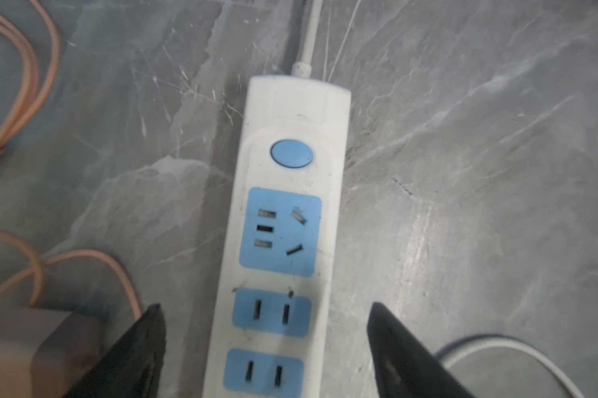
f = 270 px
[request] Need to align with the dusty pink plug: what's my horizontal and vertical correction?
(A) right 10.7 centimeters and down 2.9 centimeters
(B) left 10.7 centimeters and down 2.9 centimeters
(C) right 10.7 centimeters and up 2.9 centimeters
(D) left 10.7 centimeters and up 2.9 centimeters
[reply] B
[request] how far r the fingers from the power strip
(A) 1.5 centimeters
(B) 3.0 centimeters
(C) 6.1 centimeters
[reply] B
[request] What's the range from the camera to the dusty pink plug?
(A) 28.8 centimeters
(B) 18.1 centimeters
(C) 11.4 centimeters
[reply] C
